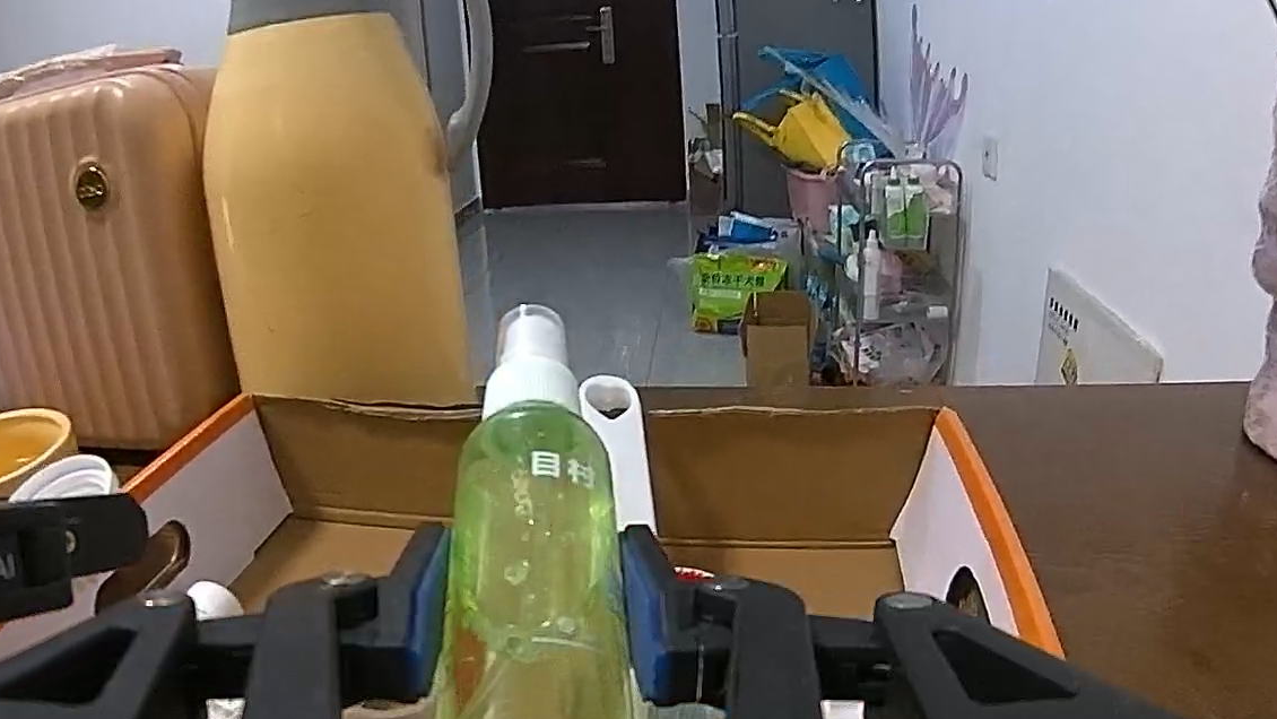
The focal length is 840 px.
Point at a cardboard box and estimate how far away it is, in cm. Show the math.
Location: (780, 322)
Endpoints: (741, 339), (811, 339)
Apparent size = 811 - 741 = 70 px
Physical size ≈ 17.9 cm
Depth = focal length * physical size / apparent size = 840 * 17.9 / 70 = 214.8 cm
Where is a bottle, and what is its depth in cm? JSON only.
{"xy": [535, 690], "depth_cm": 10.6}
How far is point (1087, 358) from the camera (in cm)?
108.6
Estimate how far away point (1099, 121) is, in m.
1.040
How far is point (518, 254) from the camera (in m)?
3.961
